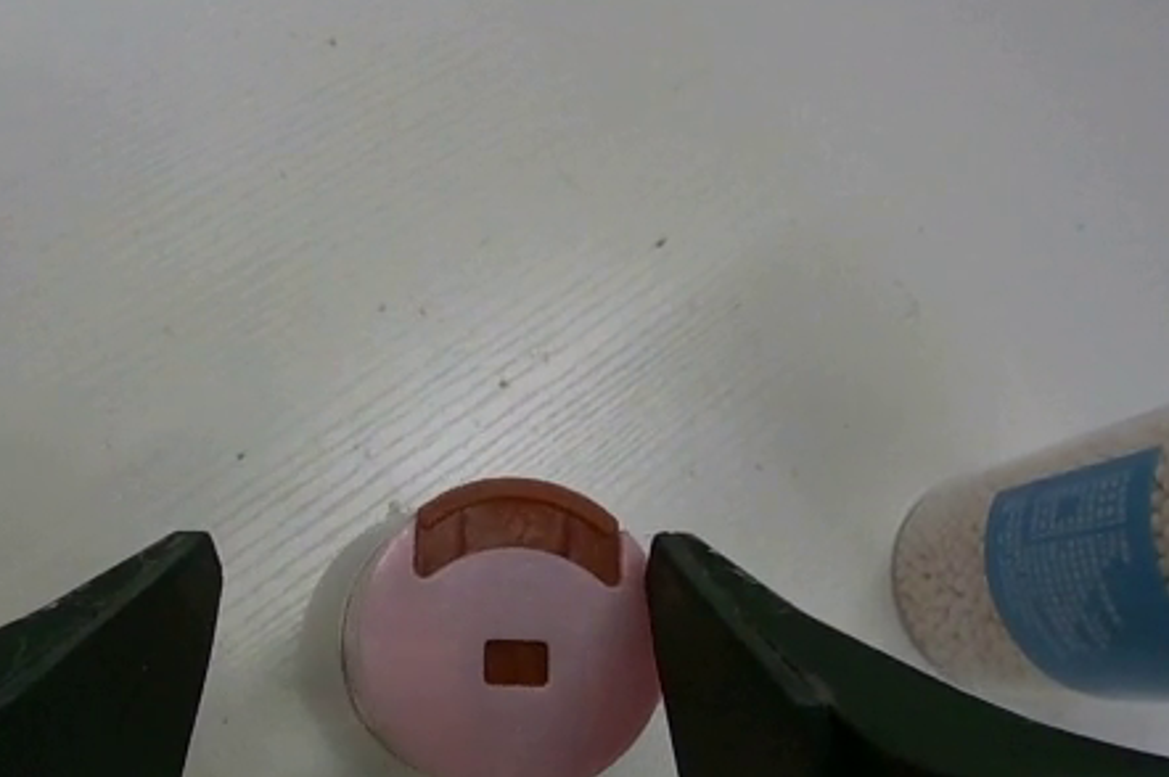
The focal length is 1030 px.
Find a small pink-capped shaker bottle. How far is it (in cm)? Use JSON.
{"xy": [495, 632], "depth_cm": 14.0}
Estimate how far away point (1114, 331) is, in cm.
29.6
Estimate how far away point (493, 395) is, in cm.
27.0
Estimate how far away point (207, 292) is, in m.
0.268
